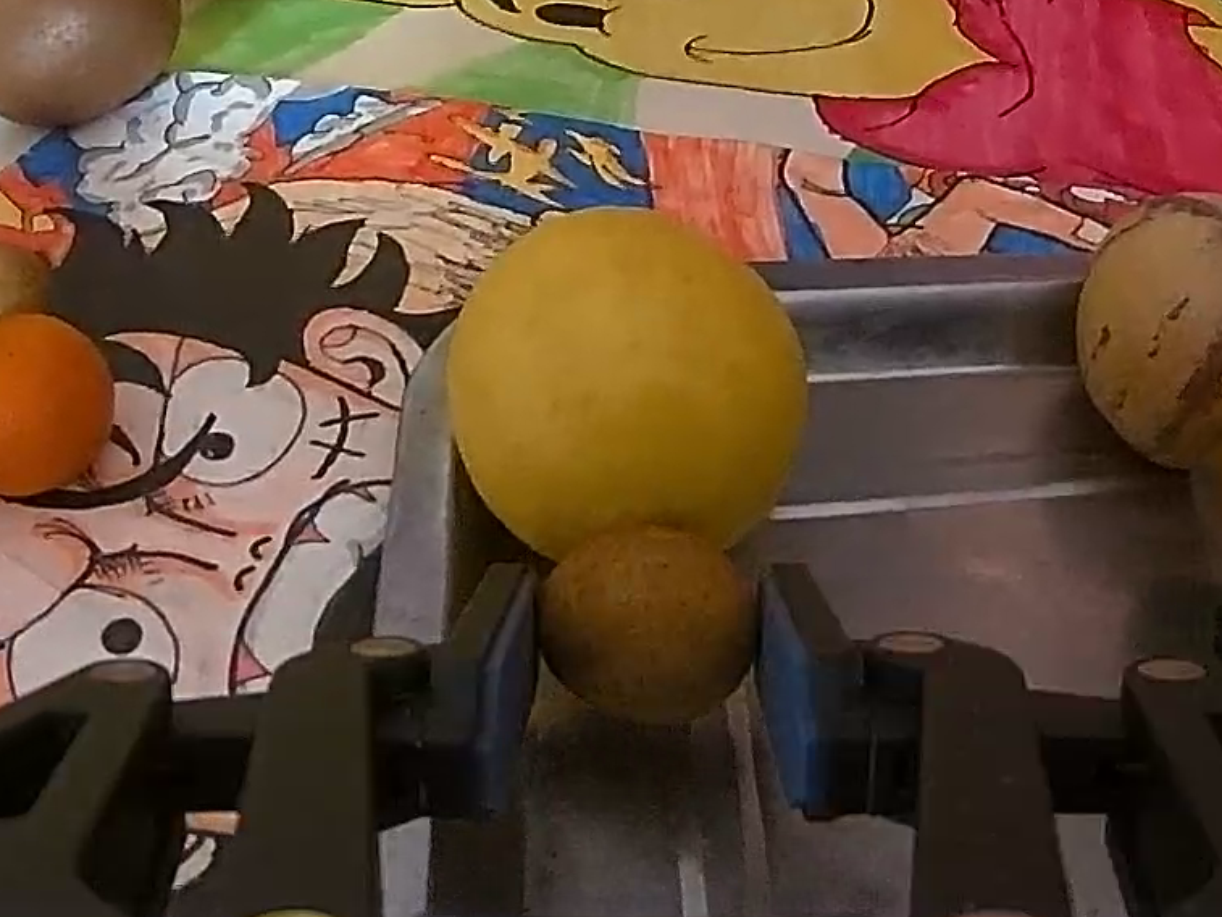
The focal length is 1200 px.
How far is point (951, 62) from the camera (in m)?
0.348
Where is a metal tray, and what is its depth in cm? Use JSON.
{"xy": [958, 459], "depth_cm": 21.3}
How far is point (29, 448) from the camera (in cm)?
18.3
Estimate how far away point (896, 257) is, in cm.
23.8
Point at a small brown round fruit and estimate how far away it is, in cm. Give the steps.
Location: (643, 612)
Endpoints: (647, 525), (647, 724)
Apparent span = 724 - 525 = 199 px
Real span ~ 2.4 cm
Distance = focal length * real span / apparent span = 1200 * 2.4 / 199 = 14.5 cm
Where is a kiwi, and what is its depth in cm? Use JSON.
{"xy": [70, 16], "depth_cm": 26.8}
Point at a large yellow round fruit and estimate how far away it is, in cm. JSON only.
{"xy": [625, 389], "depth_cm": 16.7}
